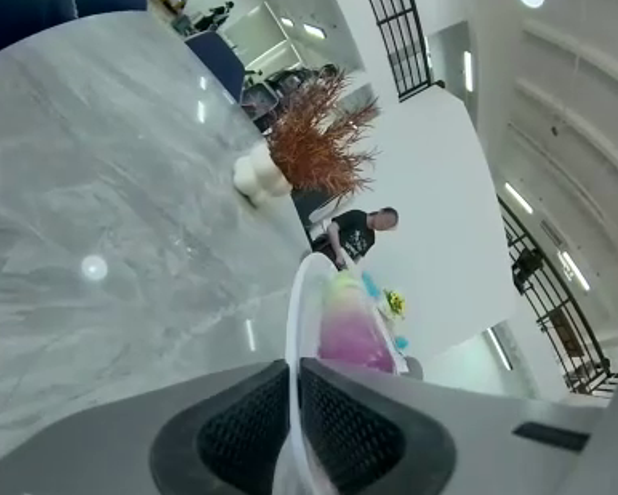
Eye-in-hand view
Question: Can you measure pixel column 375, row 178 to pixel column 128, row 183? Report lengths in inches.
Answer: 149

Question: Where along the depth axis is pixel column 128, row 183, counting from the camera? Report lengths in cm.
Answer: 18

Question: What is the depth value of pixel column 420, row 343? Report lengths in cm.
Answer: 262

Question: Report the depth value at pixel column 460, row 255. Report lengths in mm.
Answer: 2797

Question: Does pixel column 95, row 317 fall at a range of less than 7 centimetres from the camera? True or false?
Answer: False.

